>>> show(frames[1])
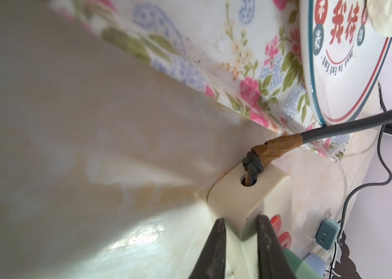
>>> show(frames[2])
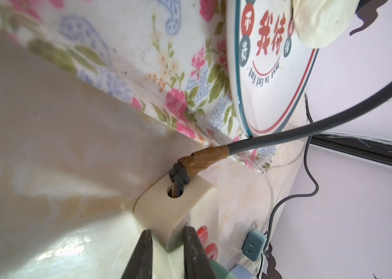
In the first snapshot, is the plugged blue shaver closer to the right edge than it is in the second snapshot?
yes
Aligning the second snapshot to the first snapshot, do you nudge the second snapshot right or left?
right
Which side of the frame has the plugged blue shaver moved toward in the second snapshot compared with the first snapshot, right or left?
left
